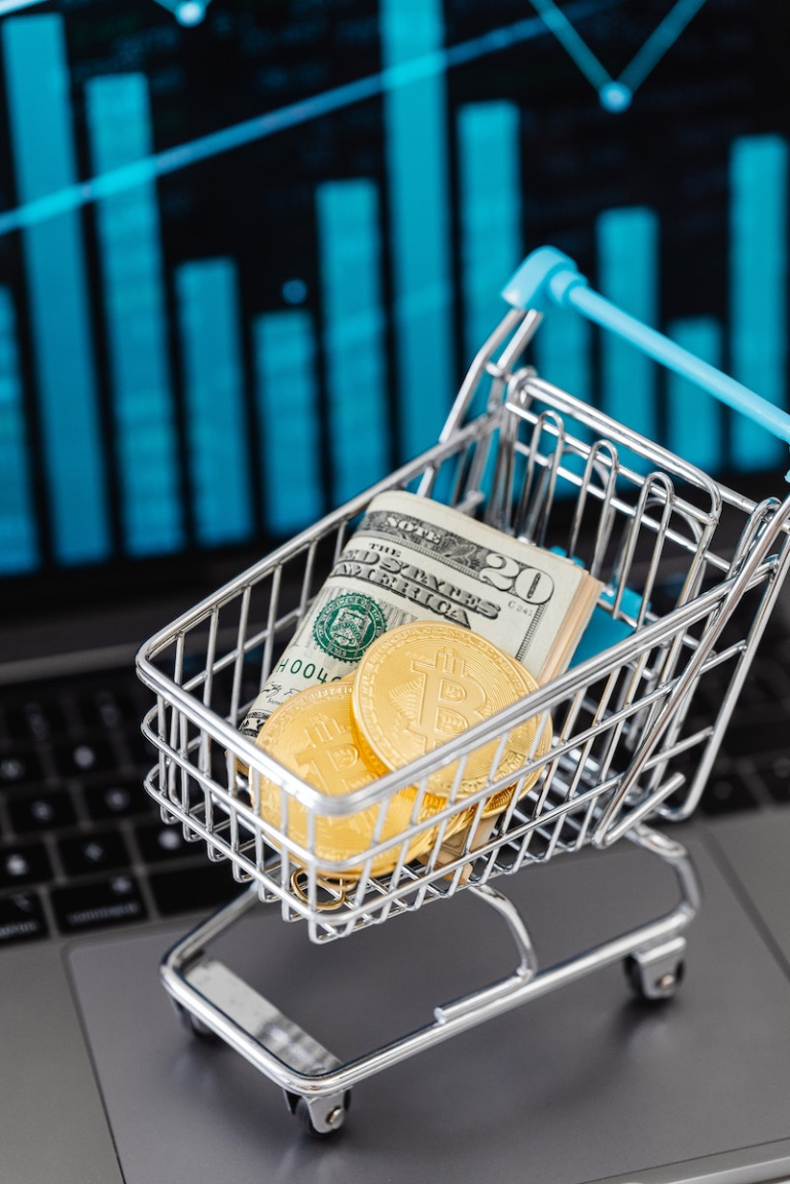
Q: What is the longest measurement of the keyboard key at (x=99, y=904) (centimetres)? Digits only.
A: 2.0
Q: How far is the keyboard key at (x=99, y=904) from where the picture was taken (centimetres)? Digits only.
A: 53.3
